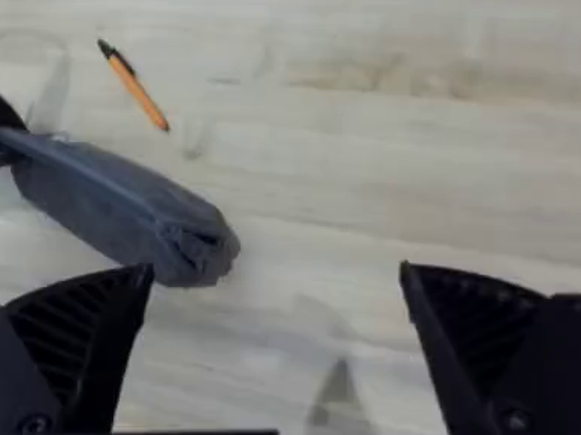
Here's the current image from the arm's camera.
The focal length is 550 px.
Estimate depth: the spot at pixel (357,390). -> 16.7 inches
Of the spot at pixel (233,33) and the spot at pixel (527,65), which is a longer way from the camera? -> the spot at pixel (233,33)
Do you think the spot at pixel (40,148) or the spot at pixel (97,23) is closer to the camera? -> the spot at pixel (40,148)
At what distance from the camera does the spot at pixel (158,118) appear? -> 21.4 inches
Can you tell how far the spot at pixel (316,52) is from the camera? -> 21.3 inches
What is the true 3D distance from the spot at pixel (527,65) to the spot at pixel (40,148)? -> 16.6 inches
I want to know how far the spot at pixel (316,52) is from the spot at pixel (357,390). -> 12.5 inches
